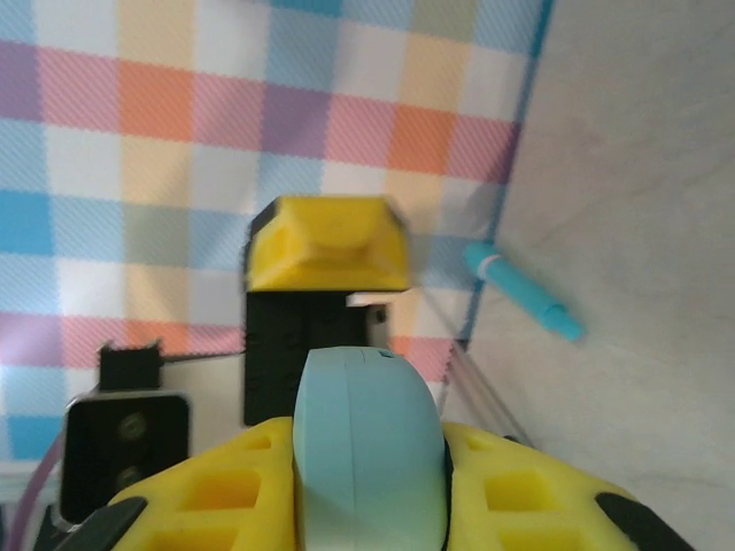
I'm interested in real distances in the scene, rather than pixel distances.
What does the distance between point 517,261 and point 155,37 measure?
524 mm

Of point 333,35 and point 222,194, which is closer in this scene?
point 333,35

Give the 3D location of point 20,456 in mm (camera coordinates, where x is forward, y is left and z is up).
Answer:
(704, 538, -282)

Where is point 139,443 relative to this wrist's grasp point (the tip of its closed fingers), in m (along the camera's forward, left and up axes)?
(0.065, 0.080, -0.024)

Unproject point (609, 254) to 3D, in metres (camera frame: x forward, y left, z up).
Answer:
(0.418, -0.230, 0.021)

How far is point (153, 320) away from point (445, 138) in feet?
1.634

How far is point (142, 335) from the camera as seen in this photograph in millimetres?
666

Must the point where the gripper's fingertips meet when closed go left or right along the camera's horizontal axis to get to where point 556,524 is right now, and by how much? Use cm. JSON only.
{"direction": "right", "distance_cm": 2.3}

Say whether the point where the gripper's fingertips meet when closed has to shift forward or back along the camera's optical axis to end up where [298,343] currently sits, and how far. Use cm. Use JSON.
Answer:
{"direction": "forward", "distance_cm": 9.2}

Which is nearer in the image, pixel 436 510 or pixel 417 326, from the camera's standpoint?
pixel 436 510

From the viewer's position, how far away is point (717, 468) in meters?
0.303

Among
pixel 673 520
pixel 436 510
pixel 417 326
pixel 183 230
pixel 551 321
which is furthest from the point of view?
pixel 417 326

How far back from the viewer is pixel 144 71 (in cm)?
55.0

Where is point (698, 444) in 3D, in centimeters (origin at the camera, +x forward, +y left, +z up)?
(31.7, -23.9, -11.9)

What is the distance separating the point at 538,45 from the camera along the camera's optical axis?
611mm

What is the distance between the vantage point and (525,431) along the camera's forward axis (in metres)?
0.527

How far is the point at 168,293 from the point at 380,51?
1.459 feet

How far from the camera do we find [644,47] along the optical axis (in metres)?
0.396

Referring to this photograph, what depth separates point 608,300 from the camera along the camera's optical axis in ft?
1.360

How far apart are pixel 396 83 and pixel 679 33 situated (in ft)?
1.062

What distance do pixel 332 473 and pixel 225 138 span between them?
1.932 feet

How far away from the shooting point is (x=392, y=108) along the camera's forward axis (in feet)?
2.002

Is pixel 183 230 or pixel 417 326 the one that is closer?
pixel 183 230

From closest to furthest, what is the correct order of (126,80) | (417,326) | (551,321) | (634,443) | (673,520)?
(673,520) → (634,443) → (551,321) → (126,80) → (417,326)

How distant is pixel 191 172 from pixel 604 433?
1.843 feet

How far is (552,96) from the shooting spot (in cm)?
52.7

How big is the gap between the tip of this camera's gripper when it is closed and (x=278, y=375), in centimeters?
9.3
